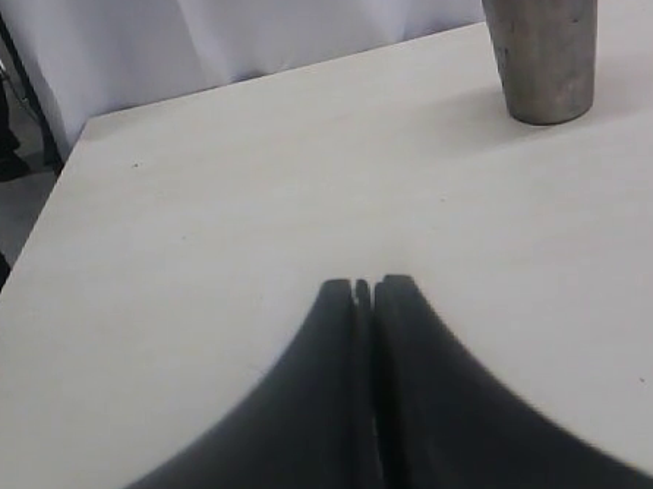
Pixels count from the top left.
camera to the spot at pixel (44,236) longer than camera to the spot at pixel (275,439)?
=> yes
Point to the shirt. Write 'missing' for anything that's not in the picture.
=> missing
